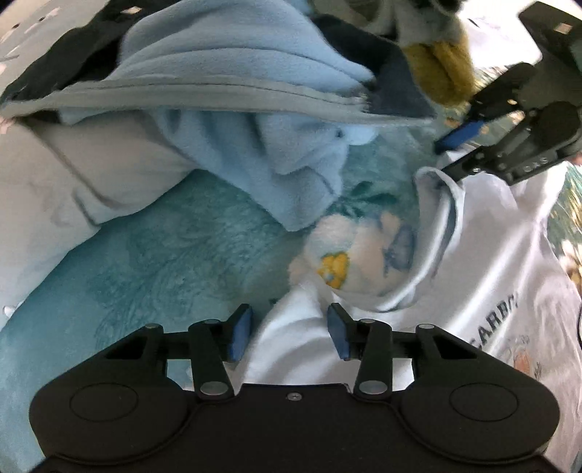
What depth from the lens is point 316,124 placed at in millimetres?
128

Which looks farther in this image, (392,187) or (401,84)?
(392,187)

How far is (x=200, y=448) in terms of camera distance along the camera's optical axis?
0.128 feet

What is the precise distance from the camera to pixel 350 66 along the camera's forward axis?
130 mm

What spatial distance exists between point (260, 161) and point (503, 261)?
0.708ft

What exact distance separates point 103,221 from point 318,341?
0.524 feet

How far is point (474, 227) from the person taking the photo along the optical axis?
0.672ft

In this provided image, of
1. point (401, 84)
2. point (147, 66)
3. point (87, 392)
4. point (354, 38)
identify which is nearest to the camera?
point (87, 392)

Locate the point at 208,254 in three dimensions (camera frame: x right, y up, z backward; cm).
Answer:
(-5.7, -0.9, -17.4)

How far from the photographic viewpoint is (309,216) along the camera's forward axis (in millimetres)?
173

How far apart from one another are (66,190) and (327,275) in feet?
0.593

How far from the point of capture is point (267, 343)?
0.469ft

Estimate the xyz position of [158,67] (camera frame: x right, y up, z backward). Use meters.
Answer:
(-0.067, 0.085, -0.101)

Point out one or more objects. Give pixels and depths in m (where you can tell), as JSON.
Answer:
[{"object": "white T-shirt", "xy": [483, 262], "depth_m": 0.184}, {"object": "teal flowered blanket", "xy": [163, 254], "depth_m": 0.168}, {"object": "light blue fleece", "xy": [254, 73], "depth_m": 0.109}, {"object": "pale bedsheet", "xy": [54, 189]}]

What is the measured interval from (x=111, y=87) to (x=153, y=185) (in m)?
0.073

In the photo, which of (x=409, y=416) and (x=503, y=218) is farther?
(x=503, y=218)

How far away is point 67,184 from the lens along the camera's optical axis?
119 millimetres

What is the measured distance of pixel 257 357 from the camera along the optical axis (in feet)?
0.454
